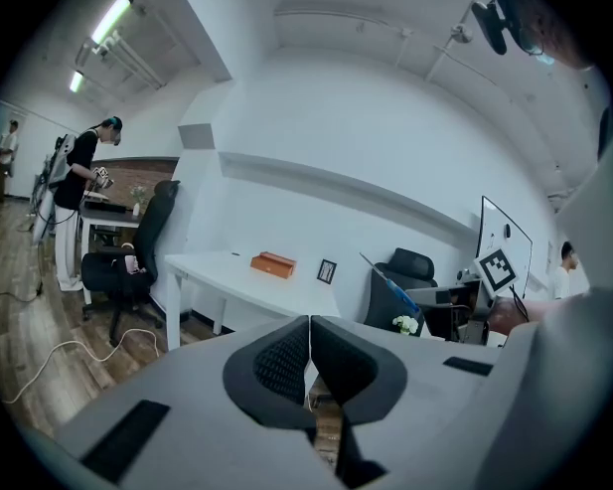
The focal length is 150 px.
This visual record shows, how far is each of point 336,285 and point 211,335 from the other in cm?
175.6

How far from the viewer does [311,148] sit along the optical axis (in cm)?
125.6

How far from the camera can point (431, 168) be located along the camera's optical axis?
1127mm

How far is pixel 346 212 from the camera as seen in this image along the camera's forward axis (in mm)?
1452

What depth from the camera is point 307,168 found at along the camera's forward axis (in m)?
1.321

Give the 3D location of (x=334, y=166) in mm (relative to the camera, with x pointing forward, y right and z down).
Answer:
(1234, 245, -702)

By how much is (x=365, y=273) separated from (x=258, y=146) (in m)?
1.672

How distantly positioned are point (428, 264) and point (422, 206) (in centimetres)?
62.6

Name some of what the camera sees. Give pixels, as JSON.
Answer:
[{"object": "scissors", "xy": [394, 287]}]

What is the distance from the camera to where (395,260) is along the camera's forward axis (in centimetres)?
136.3

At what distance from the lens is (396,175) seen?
1.173 meters

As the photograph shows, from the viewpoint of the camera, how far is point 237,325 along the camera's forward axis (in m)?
1.669

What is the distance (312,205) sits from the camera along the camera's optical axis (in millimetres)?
1484

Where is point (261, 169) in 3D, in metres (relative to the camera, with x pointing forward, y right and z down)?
(1.537, -0.501, -0.840)

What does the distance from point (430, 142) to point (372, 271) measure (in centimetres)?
153.8

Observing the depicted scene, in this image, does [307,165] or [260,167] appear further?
[260,167]

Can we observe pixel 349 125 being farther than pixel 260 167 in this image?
No
